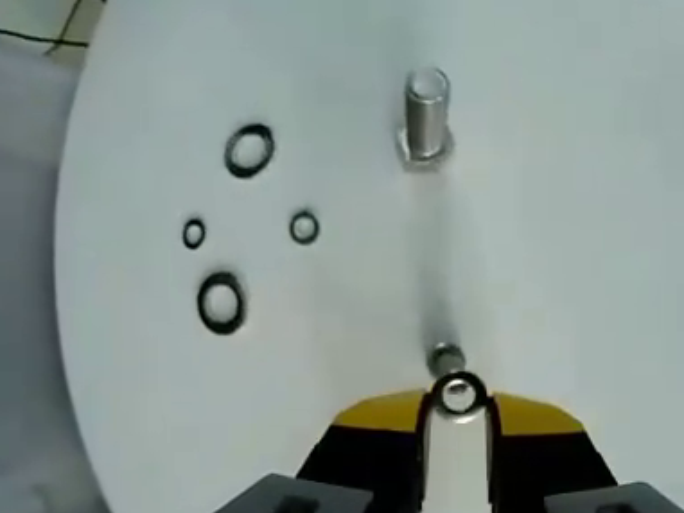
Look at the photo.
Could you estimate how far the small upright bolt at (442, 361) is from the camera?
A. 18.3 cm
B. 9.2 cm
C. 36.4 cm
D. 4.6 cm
A. 18.3 cm
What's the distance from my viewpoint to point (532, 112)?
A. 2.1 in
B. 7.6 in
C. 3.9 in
B. 7.6 in
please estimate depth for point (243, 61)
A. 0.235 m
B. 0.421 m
A. 0.235 m
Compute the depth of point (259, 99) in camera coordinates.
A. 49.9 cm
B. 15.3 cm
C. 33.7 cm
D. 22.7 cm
D. 22.7 cm
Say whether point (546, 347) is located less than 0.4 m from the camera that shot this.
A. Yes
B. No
A. Yes
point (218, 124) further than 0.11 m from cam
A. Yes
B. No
A. Yes
